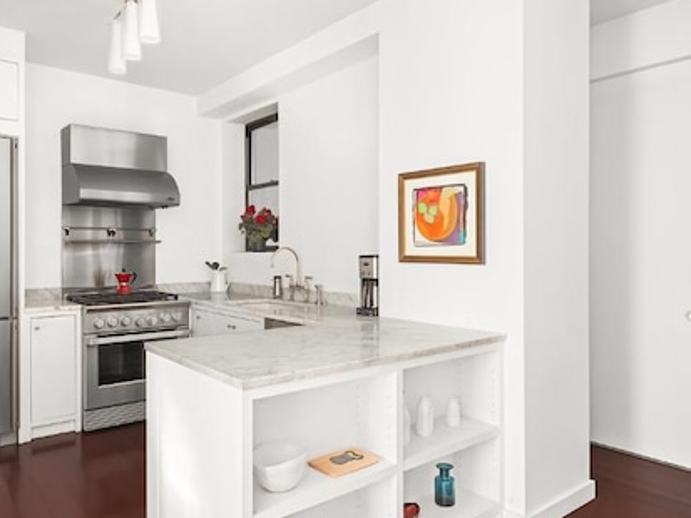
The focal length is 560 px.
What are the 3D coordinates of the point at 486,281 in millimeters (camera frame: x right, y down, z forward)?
(666, 107, 2655)

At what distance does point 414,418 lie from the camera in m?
2.63

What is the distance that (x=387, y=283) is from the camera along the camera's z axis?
318cm

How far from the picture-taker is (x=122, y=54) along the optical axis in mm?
3237

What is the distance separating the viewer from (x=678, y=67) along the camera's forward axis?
10.8 feet

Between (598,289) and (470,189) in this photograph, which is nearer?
(470,189)

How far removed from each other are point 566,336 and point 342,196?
6.47ft

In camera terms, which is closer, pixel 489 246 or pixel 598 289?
pixel 489 246

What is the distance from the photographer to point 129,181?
4.49 m

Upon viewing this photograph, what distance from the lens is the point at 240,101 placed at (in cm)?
478

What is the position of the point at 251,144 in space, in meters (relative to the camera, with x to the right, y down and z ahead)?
(-0.93, -1.14, 5.56)

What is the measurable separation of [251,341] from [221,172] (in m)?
3.34

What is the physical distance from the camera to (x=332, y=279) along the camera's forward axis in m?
4.25

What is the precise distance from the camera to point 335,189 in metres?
4.19

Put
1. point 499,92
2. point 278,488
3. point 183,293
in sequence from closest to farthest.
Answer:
point 278,488 < point 499,92 < point 183,293

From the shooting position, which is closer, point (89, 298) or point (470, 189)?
point (470, 189)

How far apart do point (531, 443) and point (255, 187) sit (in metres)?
3.67

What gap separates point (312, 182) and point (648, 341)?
2.59 meters

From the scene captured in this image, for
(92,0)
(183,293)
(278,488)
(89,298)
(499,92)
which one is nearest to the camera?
(278,488)

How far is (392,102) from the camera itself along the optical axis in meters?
3.14

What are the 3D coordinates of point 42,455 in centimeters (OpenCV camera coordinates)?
(-191, 124, 352)

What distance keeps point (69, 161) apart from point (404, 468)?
11.8ft

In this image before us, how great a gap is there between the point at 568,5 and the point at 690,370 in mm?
2159
